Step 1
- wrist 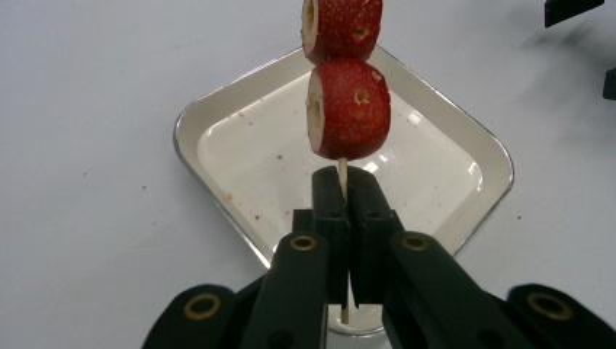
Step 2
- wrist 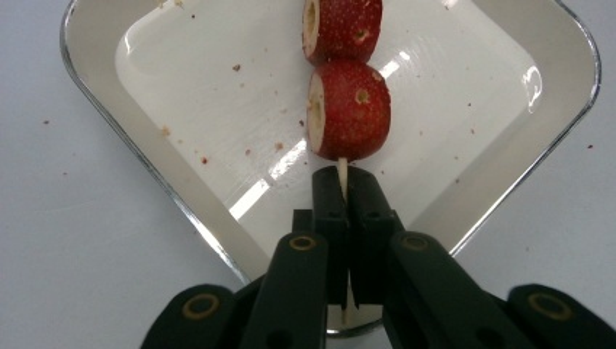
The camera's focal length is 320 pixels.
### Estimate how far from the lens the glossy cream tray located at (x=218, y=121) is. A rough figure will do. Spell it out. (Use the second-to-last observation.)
one hundred eighty-eight millimetres

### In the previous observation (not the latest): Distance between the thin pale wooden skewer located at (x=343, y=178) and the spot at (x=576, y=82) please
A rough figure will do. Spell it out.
two hundred seventy-one millimetres

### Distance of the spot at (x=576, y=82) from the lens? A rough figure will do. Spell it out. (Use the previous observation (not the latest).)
two hundred fifty-three millimetres

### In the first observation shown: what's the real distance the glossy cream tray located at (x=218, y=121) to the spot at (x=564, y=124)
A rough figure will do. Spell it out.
two hundred forty-three millimetres

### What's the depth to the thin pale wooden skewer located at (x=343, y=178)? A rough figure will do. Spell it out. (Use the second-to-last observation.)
ninety-four millimetres

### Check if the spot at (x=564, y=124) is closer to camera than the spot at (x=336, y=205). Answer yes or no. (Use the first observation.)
no

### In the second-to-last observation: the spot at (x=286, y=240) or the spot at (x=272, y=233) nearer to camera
the spot at (x=286, y=240)

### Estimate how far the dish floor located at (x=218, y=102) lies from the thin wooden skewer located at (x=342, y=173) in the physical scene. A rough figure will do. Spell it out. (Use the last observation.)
fifty-eight millimetres

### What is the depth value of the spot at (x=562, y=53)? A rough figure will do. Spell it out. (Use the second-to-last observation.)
two hundred seventy-one millimetres

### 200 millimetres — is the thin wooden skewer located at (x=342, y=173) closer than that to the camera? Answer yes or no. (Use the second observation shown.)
yes

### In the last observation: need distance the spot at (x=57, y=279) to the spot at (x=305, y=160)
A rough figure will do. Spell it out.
ninety-four millimetres

